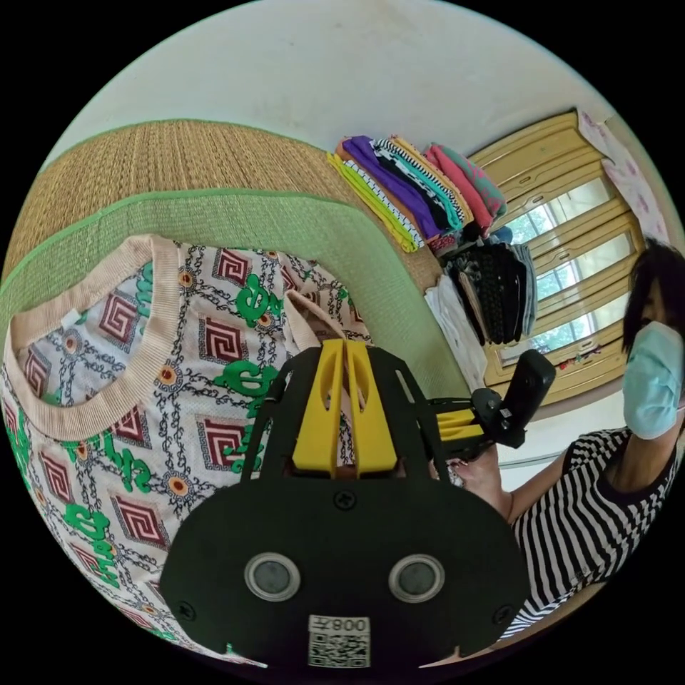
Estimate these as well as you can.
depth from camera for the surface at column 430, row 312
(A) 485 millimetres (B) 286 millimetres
A
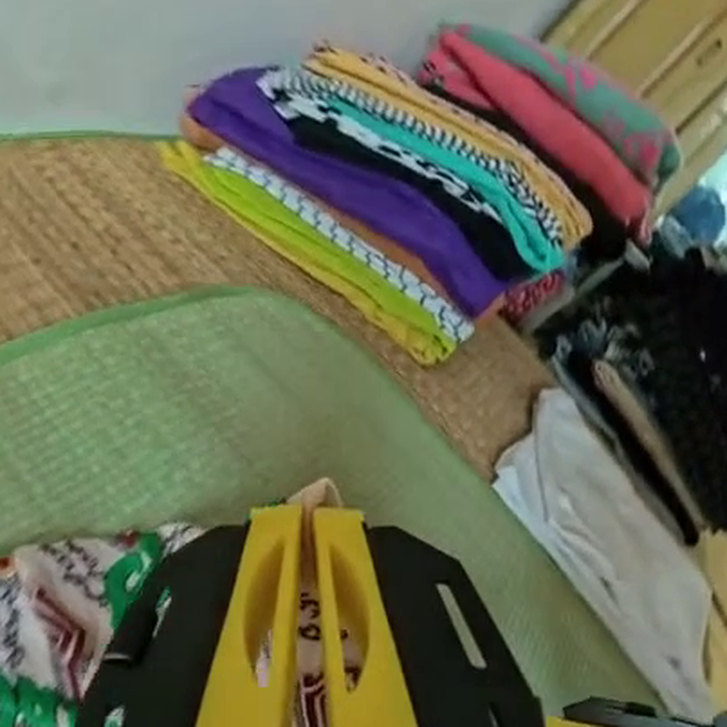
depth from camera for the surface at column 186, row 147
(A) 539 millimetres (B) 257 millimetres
A
